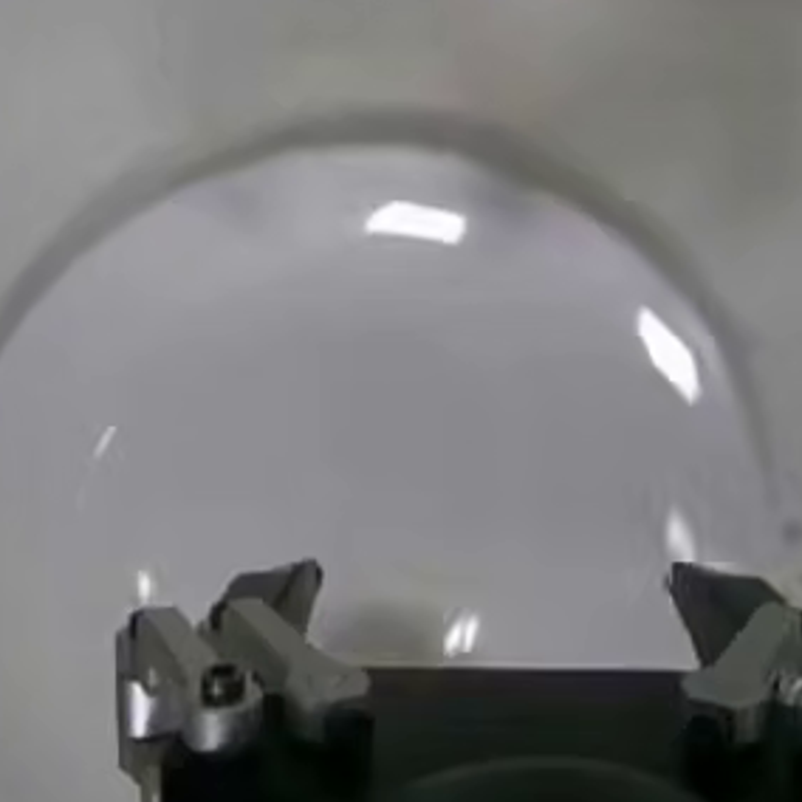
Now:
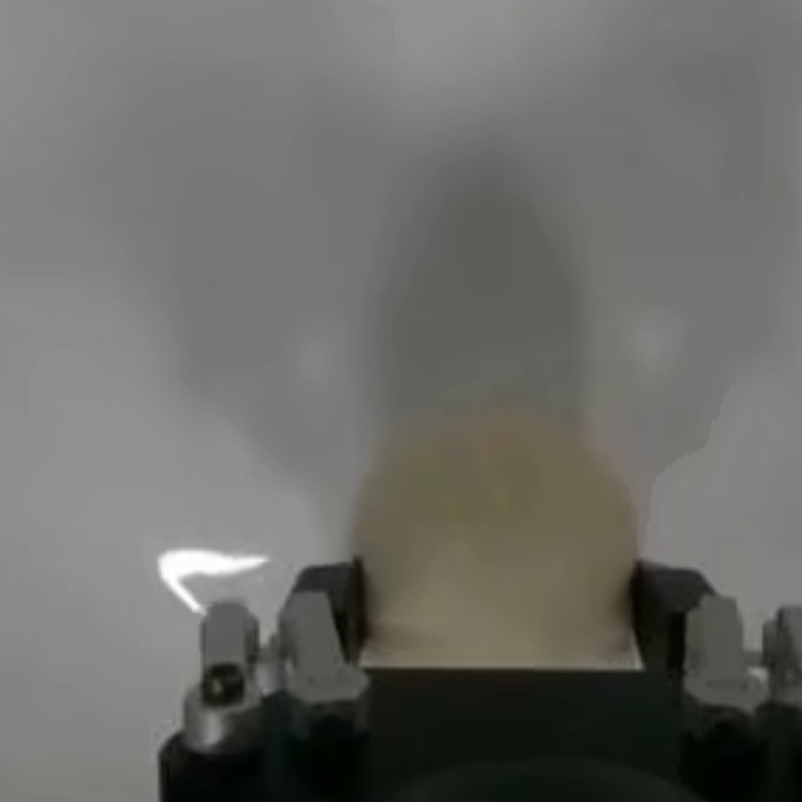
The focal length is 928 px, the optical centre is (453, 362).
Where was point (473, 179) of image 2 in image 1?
[442, 476]
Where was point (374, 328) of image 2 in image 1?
[354, 564]
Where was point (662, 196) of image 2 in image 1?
[564, 511]
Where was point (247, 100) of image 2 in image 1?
[304, 396]
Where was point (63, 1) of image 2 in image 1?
[199, 312]
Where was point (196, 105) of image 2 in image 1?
[269, 393]
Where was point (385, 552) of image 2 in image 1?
hidden
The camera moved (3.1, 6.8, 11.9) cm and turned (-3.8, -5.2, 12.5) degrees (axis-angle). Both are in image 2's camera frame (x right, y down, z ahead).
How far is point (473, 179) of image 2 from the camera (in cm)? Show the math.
In image 1: (442, 476)
Lens distortion: small
With the camera's turn undone = (442, 476) rotated by (3.8, 5.2, -12.5) degrees = (544, 405)
Shift in y = 405 - 179 = 226 px
Pixels from centre = 405 - 362 = 43 px
Depth = (focal length · move down - pixels from centre · move ahead) / shift = (928 · 6.8 - 43 · 11.9) / 226 = (6310.4 - 511.7) / 226 = 5798.7 / 226 = 25.7 cm
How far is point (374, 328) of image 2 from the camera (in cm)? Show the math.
In image 1: (354, 564)
Lens distortion: small
With the camera's turn undone = (354, 564) rotated by (3.8, 5.2, -12.5) degrees = (477, 507)
Shift in y = 507 - 328 = 179 px
Pixels from centre = 507 - 362 = 145 px
Depth = (focal length · move down - pixels from centre · move ahead) / shift = (928 · 6.8 - 145 · 11.9) / 179 = (6310.4 - 1725.5) / 179 = 4584.9 / 179 = 25.6 cm
